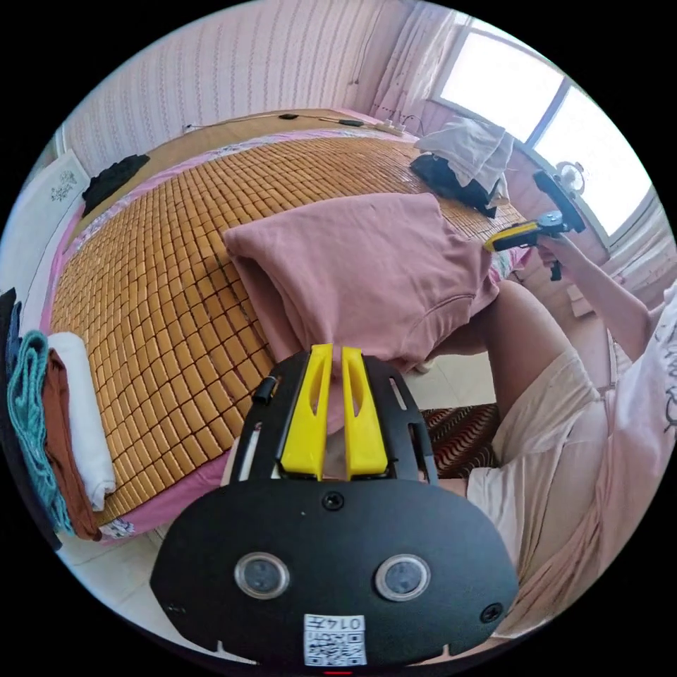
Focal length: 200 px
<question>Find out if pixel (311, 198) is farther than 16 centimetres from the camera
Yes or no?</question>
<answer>Yes.</answer>
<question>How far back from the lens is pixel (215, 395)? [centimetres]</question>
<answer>23.6 centimetres.</answer>
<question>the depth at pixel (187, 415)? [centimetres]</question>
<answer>21.9 centimetres.</answer>
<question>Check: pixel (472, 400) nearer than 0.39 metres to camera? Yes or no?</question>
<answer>No.</answer>
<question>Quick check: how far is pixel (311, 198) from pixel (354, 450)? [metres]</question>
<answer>0.533 metres.</answer>
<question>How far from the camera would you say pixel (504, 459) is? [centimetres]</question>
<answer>24.7 centimetres.</answer>
